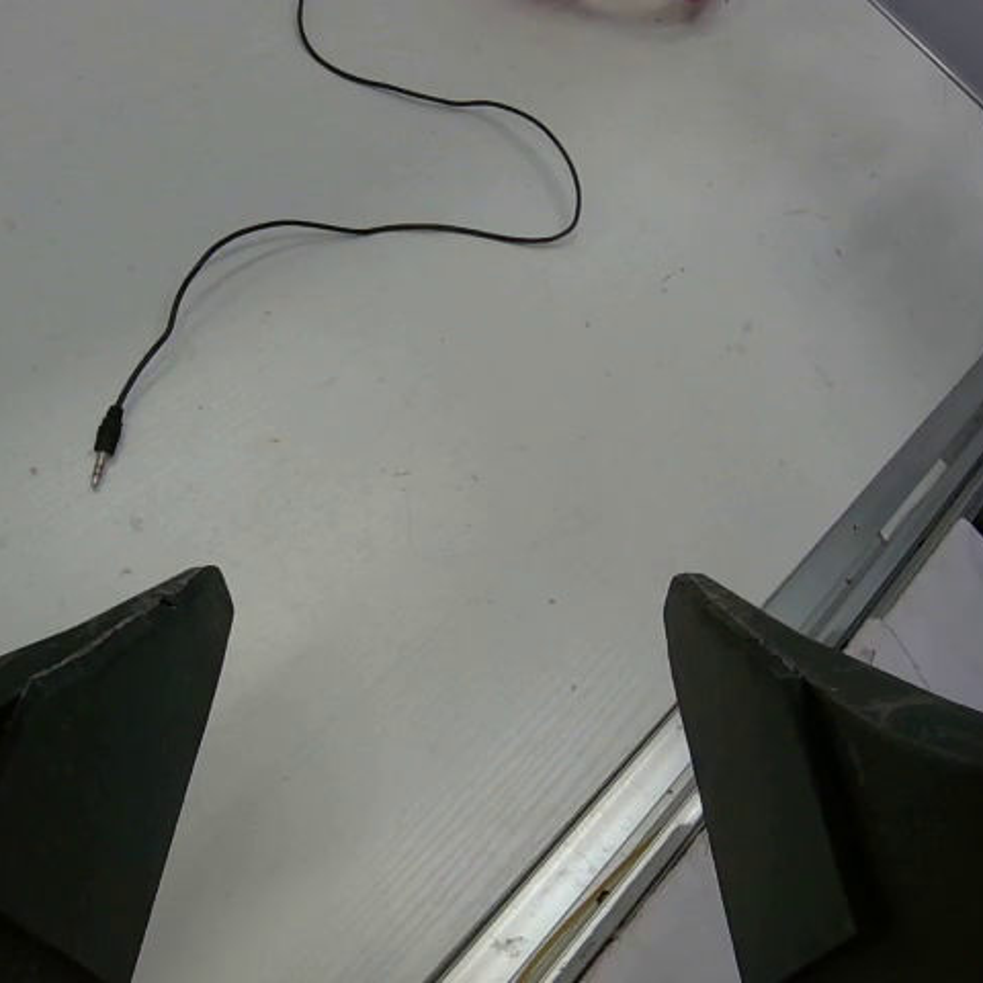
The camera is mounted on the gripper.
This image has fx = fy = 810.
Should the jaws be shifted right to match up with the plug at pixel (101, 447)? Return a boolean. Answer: False
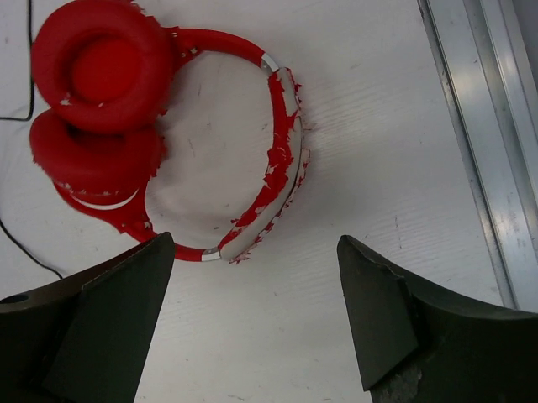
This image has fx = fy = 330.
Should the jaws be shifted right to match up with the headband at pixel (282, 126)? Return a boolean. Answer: True
